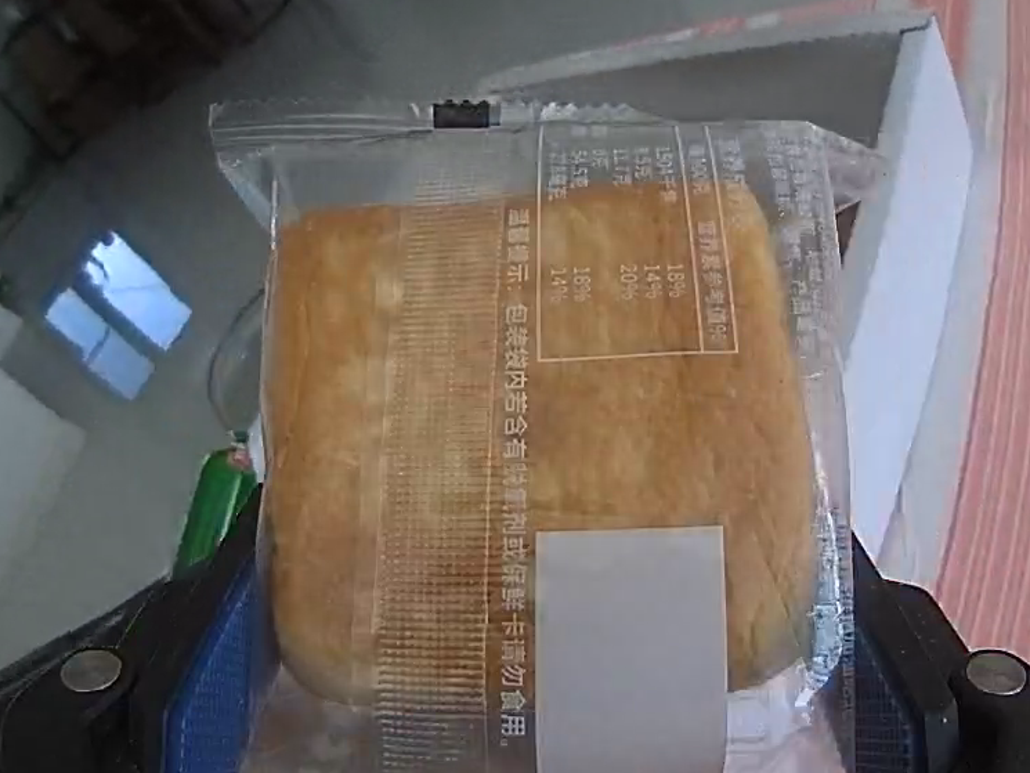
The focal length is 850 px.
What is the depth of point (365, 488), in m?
0.10
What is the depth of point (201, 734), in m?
0.07
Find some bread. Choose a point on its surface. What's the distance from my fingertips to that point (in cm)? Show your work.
Where the fingertips would meet: at (542, 516), depth ≈ 12.9 cm
Bread: at (389, 302), depth ≈ 10.6 cm
Forward = object depth - fingertip depth = 10.6 - 12.9 = -2.3 cm
Right of the fingertips ≈ -1.9 cm
Down from the fingertips ≈ -3.4 cm
Distance = √(forward² + right² + down²) = √((-2.3)² + (-1.9)² + (-3.4)²) = 4.5 cm
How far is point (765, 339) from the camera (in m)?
0.10
